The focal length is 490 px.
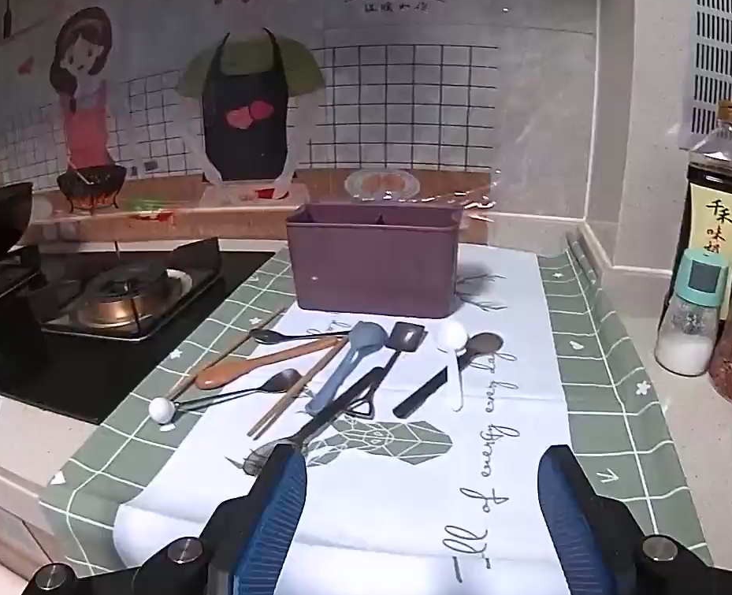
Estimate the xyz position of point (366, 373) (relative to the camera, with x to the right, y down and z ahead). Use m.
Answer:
(0.000, 0.069, 0.434)

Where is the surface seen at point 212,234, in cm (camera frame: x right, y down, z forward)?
(-27.5, -11.3, 83.2)

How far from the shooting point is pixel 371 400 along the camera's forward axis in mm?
392

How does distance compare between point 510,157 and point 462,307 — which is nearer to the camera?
point 462,307

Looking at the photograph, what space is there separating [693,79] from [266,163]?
631 mm

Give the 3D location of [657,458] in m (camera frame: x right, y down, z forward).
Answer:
(0.207, 0.114, 0.289)

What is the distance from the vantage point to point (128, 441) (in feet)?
1.154

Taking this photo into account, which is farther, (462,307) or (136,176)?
(136,176)

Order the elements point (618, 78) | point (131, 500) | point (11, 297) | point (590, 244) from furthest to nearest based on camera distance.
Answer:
point (11, 297), point (590, 244), point (618, 78), point (131, 500)

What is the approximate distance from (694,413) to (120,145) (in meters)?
0.980

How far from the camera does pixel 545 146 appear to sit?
2.131 feet

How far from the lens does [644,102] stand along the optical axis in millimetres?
423

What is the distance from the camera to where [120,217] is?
2.863ft

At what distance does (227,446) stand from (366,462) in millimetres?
109

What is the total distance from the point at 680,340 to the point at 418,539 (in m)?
0.313

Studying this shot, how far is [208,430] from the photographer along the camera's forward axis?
1.205 ft

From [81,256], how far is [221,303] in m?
0.448

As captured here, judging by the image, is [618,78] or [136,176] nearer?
[618,78]

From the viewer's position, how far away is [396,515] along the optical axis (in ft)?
0.929

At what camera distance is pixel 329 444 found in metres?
0.349

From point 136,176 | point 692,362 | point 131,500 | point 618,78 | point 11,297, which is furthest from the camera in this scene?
point 136,176

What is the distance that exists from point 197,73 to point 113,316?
0.440m

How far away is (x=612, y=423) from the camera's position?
1.108 feet
